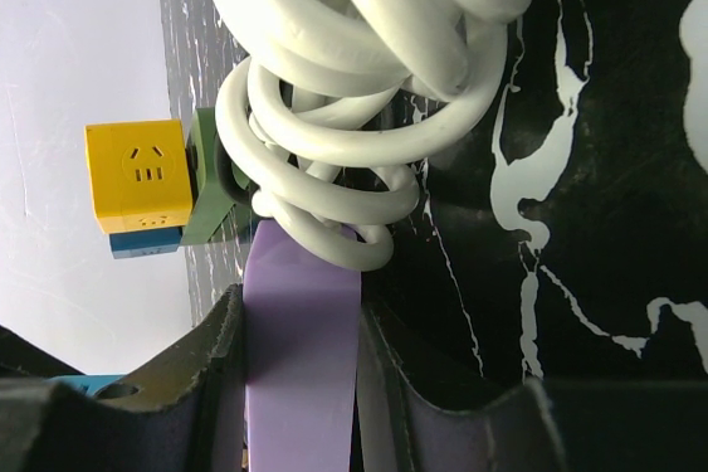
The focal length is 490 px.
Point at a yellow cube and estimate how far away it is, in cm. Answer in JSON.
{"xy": [136, 159], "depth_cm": 30.3}
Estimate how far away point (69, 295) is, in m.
0.734
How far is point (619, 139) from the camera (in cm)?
7.5
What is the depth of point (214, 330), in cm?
10.7
